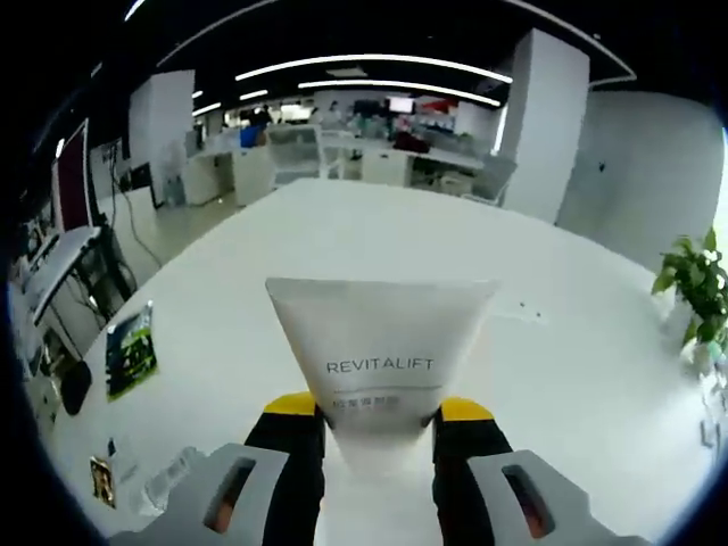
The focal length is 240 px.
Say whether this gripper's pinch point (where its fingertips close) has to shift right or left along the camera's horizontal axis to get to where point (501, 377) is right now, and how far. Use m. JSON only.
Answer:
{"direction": "right", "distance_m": 0.135}

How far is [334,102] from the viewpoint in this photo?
405.9 centimetres

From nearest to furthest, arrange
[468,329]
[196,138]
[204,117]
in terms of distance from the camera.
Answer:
[468,329] < [196,138] < [204,117]

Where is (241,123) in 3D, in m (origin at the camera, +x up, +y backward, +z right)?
(3.119, -3.290, -2.643)

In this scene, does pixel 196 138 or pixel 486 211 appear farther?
pixel 196 138

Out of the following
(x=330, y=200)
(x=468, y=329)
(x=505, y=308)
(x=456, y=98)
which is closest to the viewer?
(x=468, y=329)

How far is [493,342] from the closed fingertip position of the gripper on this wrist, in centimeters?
21.7

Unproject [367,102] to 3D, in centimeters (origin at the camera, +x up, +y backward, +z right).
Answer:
(384.3, -400.7, -23.1)

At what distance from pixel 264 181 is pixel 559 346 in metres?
2.647

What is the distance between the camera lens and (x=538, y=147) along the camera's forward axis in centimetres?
176.5

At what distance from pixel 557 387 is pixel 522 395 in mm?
65

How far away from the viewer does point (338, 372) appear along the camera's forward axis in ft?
0.224

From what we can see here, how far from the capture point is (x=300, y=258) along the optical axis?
403 millimetres

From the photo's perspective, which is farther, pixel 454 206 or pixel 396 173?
pixel 396 173

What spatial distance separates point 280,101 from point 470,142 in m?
3.908

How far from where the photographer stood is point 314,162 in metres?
1.553

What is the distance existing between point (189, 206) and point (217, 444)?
3761 mm

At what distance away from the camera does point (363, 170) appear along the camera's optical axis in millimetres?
2000

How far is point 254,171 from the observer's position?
81.92 inches

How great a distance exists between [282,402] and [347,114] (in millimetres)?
5576

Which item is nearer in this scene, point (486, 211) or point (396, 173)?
point (486, 211)

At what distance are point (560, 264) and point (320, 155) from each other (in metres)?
1.558

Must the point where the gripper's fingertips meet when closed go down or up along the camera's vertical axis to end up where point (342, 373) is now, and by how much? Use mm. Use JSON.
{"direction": "up", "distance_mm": 29}

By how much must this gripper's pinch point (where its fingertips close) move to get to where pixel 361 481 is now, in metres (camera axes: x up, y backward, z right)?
(-0.110, -0.025, -0.026)

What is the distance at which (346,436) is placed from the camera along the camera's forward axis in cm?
8.6

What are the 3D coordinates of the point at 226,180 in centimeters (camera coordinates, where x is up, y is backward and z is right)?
(149.5, -268.9, -216.4)

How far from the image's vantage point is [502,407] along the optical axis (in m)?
0.215
